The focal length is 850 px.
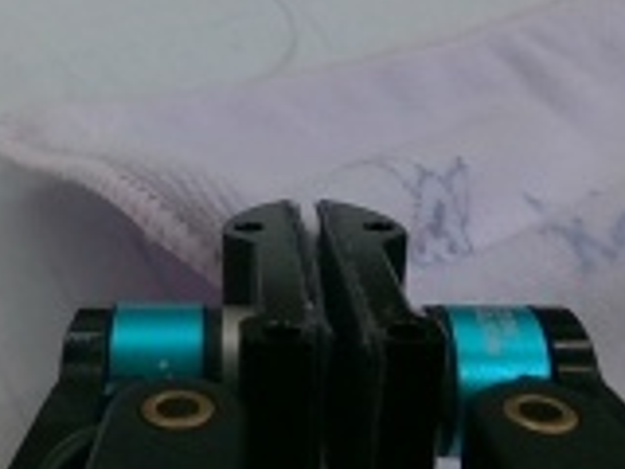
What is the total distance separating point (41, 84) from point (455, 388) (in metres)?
0.157

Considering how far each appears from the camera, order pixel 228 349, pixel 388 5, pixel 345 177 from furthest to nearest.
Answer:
1. pixel 388 5
2. pixel 345 177
3. pixel 228 349

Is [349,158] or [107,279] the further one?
[349,158]

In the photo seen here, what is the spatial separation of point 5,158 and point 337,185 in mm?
78

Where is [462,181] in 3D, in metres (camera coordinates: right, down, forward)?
(0.037, -0.013, 0.217)

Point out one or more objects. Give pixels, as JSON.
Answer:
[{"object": "rolled hem", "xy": [115, 181]}]

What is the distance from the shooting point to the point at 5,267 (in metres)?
0.172

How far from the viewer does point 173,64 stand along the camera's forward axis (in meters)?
0.225

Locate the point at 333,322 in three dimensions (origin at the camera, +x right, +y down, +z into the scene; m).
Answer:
(0.002, 0.009, 0.091)

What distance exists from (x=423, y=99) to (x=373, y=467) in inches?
6.89

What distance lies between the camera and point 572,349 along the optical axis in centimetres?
8.6

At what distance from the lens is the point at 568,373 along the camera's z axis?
84 mm

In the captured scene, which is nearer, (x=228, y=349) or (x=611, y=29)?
(x=228, y=349)

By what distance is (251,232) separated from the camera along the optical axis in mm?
103

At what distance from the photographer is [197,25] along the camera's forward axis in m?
0.238

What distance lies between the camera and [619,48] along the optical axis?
0.281 metres

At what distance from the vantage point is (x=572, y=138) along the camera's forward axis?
0.805ft

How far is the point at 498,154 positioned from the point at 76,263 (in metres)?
0.115
